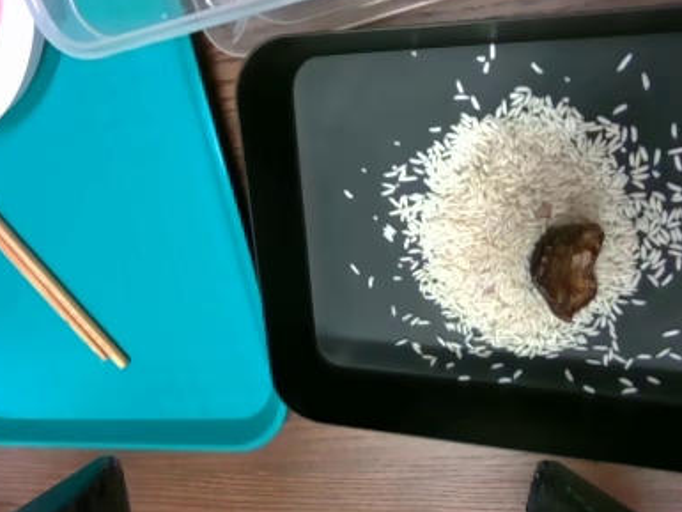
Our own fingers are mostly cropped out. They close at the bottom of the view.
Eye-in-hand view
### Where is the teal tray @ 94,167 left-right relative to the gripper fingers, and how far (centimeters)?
left 13.4 centimeters

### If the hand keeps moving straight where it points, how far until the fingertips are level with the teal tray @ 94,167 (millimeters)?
255 millimeters

